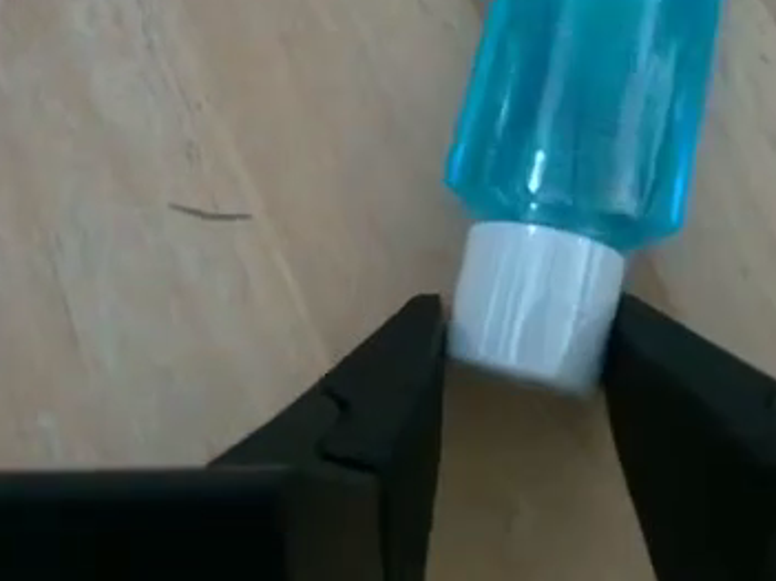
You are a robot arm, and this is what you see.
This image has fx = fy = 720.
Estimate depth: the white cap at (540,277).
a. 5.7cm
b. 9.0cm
b. 9.0cm
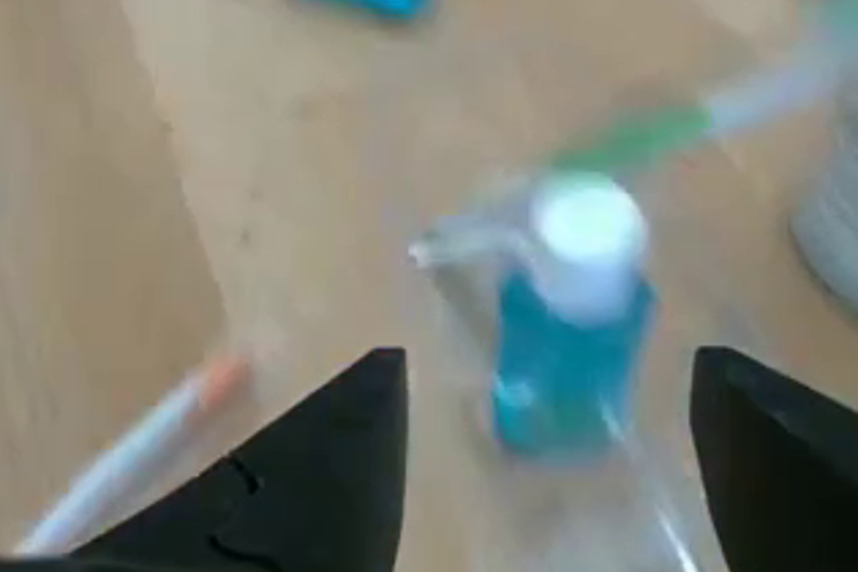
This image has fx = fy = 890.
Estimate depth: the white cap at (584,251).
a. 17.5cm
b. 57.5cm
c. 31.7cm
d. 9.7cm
a. 17.5cm
